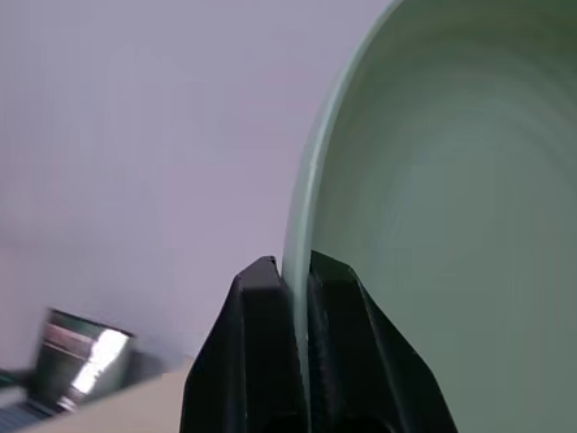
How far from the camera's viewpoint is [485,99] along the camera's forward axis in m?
0.151

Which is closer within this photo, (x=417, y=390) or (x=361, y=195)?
(x=417, y=390)

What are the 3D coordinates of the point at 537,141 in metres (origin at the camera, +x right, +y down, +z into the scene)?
(0.075, -0.023, 0.162)

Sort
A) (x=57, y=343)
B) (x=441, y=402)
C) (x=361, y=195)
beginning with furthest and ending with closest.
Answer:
(x=57, y=343)
(x=361, y=195)
(x=441, y=402)

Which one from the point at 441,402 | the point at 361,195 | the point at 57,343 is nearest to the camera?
the point at 441,402

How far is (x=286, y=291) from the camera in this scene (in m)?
0.078

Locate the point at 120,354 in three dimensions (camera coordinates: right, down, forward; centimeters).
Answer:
(-32.5, 26.7, 95.9)

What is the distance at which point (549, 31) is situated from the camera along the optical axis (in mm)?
152

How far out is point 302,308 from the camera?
78 millimetres

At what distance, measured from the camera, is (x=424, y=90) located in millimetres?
138

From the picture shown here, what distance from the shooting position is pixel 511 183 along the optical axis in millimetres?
155

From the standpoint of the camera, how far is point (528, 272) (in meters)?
0.155

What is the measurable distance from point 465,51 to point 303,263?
9.2cm

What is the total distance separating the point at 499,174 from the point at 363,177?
1.99 inches

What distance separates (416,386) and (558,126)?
129mm

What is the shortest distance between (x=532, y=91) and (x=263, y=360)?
0.132 meters

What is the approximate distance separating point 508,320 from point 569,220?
0.043m

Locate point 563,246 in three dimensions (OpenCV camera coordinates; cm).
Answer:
(8.4, 0.9, 16.5)

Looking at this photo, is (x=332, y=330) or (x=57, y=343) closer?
(x=332, y=330)

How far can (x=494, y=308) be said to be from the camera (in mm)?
145

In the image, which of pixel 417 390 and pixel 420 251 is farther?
pixel 420 251

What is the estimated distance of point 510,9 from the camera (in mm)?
140
